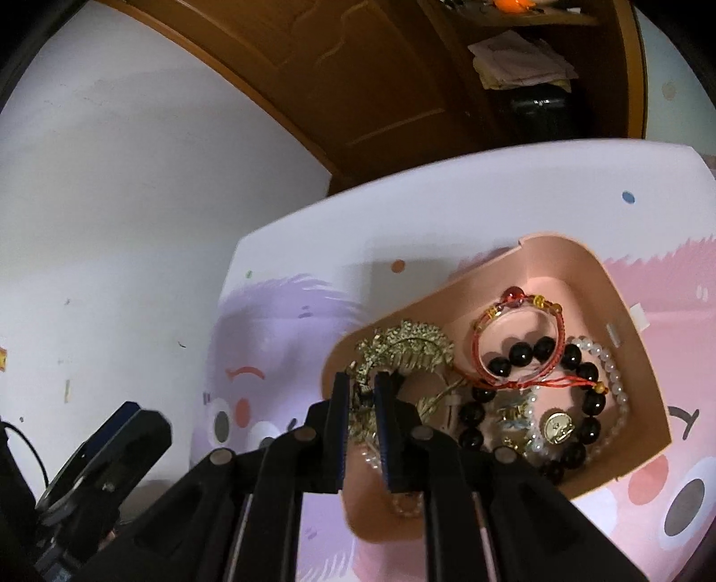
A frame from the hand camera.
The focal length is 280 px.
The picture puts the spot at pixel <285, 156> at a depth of 1127 millimetres.
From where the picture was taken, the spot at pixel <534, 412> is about 126 millimetres away.
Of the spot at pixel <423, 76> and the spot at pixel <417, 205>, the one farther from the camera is the spot at pixel <423, 76>.
